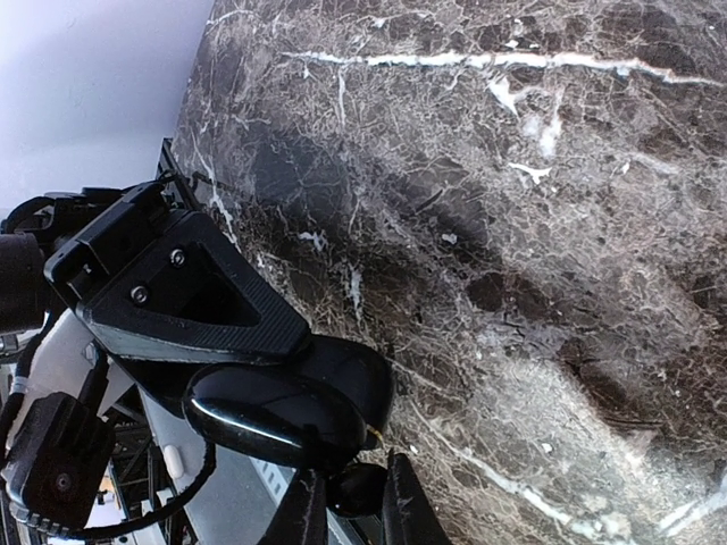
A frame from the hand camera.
depth at point (354, 390): 106 millimetres
point (341, 419) distance from viewpoint: 91 millimetres
depth to point (507, 284): 144 millimetres
point-to-point distance point (454, 474)–point (354, 390): 94 millimetres
